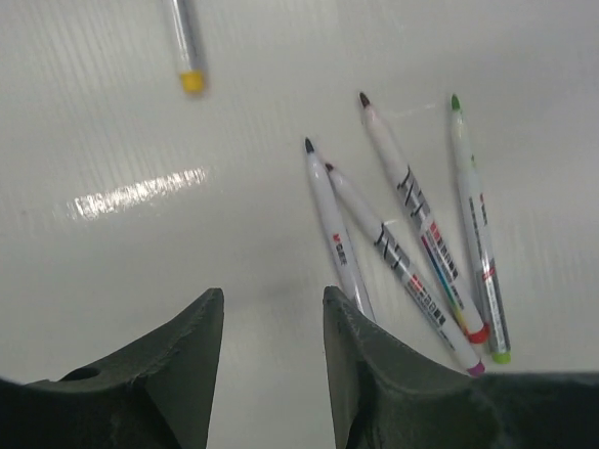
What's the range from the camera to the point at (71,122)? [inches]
6.9in
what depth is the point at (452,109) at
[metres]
0.182m
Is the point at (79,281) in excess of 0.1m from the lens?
Yes
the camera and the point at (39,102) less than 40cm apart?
Yes
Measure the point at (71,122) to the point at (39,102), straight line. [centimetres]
1.6cm
